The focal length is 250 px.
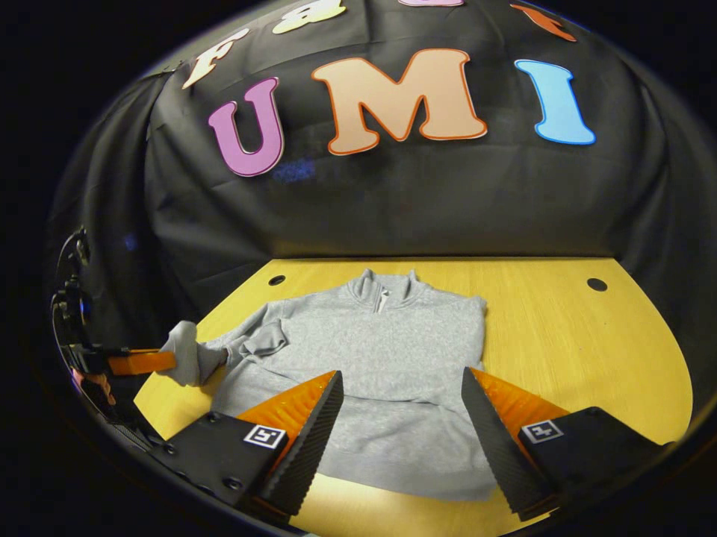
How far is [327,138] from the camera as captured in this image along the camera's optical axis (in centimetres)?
50.2

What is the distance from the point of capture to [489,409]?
0.08 meters

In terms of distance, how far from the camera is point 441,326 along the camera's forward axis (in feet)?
1.26

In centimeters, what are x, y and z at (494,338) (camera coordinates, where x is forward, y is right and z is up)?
(33.0, 21.7, -13.2)

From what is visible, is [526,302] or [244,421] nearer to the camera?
[244,421]

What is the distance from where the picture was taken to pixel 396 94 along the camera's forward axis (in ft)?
1.31

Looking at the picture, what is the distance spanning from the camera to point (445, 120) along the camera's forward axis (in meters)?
0.41

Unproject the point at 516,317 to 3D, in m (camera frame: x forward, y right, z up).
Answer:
(0.351, 0.278, -0.100)

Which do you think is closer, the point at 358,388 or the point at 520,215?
the point at 358,388

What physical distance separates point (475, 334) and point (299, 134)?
632mm

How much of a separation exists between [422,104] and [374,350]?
58.4 cm

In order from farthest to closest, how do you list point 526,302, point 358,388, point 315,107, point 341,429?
point 315,107, point 526,302, point 358,388, point 341,429

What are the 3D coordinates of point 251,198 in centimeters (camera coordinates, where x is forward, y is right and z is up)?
(63.4, -32.5, 23.1)

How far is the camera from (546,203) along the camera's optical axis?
0.42 meters

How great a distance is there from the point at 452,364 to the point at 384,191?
45.2 cm

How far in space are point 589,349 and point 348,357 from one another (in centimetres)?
41.2

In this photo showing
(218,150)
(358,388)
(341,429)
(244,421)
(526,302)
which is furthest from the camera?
(218,150)

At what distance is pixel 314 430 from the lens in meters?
0.08

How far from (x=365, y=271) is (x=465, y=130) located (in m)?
0.46

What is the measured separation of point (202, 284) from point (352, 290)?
0.68m

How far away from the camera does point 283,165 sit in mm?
561

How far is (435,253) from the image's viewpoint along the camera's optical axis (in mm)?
599
